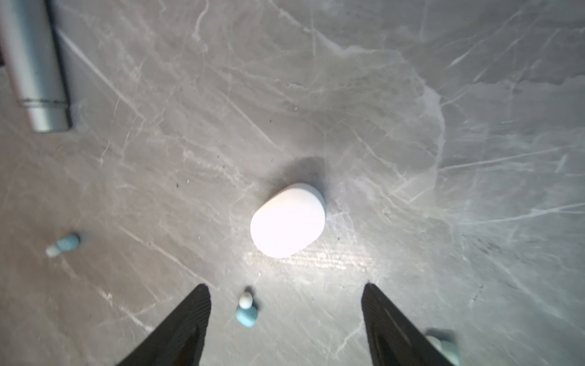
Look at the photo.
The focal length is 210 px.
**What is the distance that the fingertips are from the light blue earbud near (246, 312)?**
My estimate: 11.7 centimetres.

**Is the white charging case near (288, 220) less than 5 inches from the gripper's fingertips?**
yep

